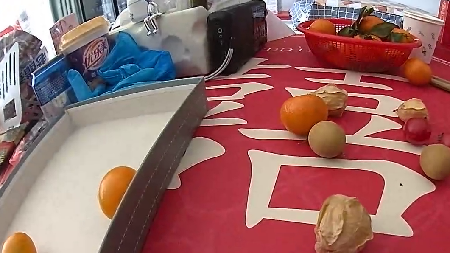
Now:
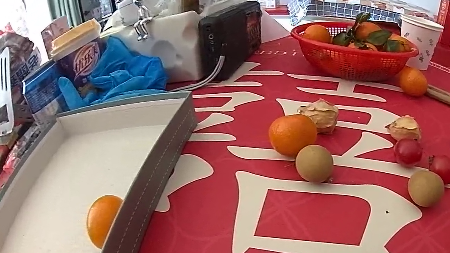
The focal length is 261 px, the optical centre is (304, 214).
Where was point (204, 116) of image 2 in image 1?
[214, 104]
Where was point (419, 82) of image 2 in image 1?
[423, 71]
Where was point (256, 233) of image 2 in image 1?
[270, 204]
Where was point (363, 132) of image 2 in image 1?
[372, 115]
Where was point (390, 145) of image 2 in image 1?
[399, 126]
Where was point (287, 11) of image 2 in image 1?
[289, 16]
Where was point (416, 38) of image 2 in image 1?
[418, 32]
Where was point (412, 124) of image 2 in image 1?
[420, 105]
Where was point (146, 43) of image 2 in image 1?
[155, 38]
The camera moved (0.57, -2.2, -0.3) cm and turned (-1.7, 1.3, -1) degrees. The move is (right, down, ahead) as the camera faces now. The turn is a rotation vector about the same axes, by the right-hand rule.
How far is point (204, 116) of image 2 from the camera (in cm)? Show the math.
Match in image 1: (214, 104)
Lens distortion: too large to triangulate
Estimated depth ~ 23.5 cm
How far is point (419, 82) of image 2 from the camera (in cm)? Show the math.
Match in image 1: (423, 71)
Lens distortion: too large to triangulate
Estimated depth ~ 25.8 cm
